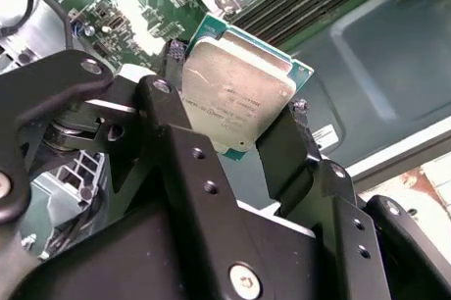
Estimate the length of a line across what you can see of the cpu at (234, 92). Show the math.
True size ≈ 4.2 cm
Opposite edges: (183, 65), (277, 116)
Apparent size = √((277 - 183)² + (116 - 65)²) = 107 px
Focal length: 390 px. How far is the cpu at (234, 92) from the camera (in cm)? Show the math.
Depth = focal length × true size / apparent size = 390 × 4.2 / 107 = 15.3 cm
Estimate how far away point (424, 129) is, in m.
0.173
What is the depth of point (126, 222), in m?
0.073
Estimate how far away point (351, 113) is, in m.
0.226
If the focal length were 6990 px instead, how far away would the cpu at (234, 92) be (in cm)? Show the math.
Depth = focal length × true size / apparent size = 6990 × 4.2 / 107 = 274.4 cm
